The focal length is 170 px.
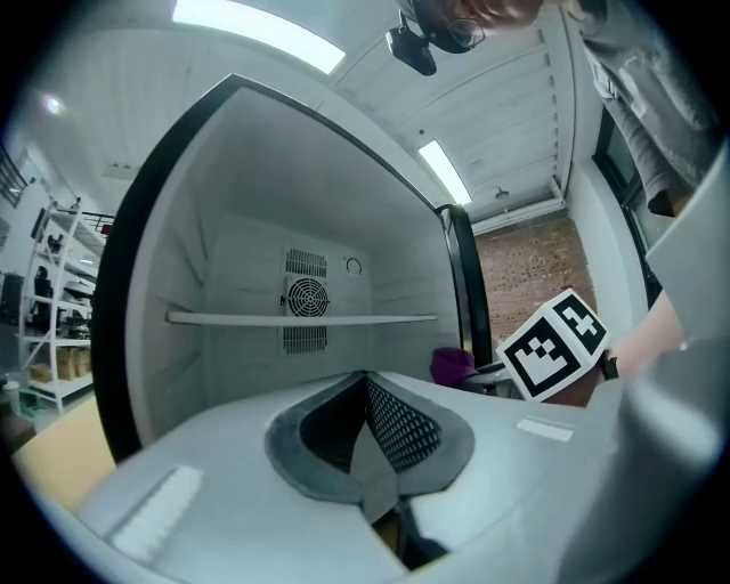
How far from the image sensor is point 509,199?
2.09m

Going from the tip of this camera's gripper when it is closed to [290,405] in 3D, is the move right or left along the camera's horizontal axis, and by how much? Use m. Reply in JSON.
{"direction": "left", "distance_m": 0.041}

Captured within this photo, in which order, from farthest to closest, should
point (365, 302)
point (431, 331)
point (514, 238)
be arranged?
point (514, 238)
point (365, 302)
point (431, 331)

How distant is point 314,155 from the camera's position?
0.549 feet

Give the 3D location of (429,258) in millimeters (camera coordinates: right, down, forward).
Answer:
(127, -61, 321)

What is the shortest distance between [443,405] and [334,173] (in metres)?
0.25

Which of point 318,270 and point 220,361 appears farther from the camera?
point 318,270

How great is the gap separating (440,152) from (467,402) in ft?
6.27

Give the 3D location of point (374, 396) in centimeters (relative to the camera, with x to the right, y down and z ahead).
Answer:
(0.6, 6.3, 9.1)

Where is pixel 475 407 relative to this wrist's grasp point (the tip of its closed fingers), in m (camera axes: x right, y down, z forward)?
(0.039, -0.003, -0.053)

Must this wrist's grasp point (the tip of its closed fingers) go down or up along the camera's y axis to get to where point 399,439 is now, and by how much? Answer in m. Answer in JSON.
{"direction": "down", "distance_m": 0.022}

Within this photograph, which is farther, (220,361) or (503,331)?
(503,331)

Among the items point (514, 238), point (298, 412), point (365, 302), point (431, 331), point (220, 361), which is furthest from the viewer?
point (514, 238)

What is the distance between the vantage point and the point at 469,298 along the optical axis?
271 millimetres

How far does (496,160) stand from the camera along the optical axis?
1.50 meters

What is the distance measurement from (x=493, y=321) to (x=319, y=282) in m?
3.24

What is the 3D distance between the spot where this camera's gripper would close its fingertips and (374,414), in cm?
3.0

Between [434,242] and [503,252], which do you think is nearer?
[434,242]

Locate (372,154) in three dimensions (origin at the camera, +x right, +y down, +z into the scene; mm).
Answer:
(10, -174, 188)

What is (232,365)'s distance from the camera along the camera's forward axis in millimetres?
212

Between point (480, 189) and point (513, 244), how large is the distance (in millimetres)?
1139

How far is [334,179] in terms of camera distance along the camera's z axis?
20.8 cm

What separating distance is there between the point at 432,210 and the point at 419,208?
0.133 ft

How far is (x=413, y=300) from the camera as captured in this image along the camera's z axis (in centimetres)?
33.8

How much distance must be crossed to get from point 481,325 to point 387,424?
0.857ft

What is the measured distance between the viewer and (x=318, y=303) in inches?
12.67

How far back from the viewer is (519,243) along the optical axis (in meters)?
2.27
